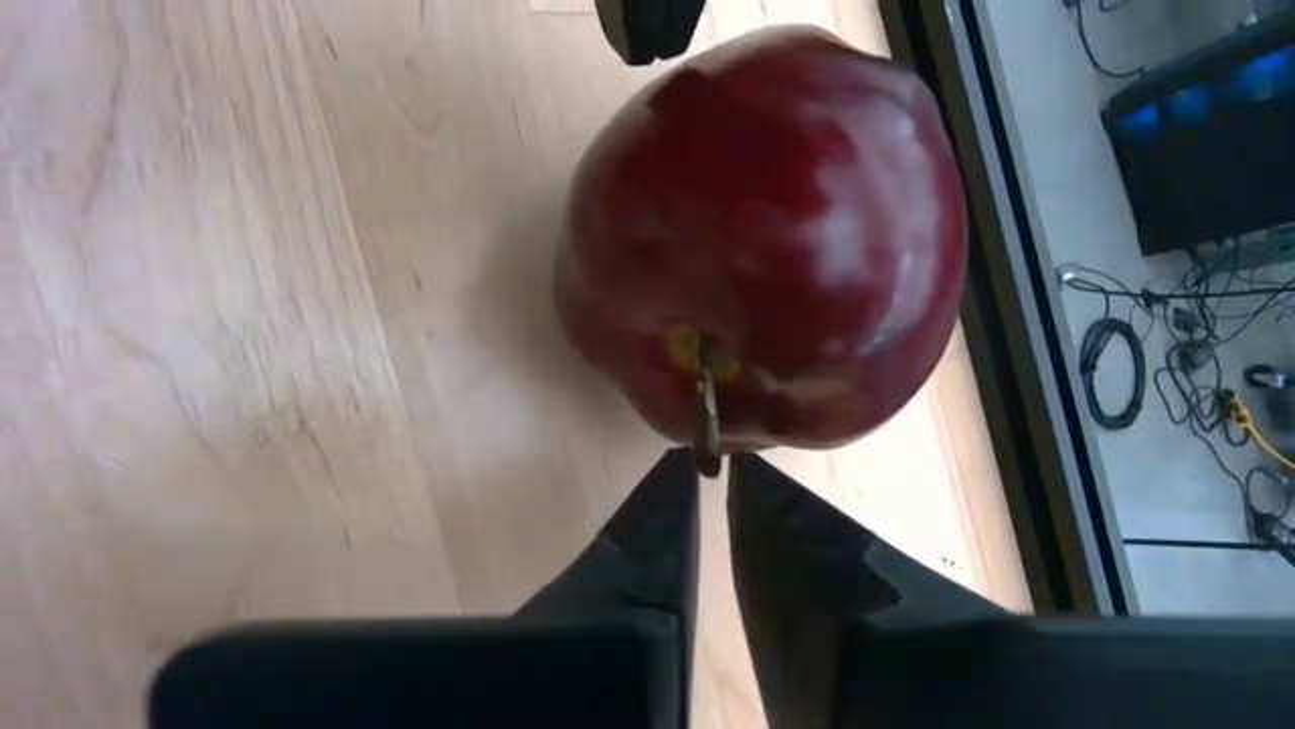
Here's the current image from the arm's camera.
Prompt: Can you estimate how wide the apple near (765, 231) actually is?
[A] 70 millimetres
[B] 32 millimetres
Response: A

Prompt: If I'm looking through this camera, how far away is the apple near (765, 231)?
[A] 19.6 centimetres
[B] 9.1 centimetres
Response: B

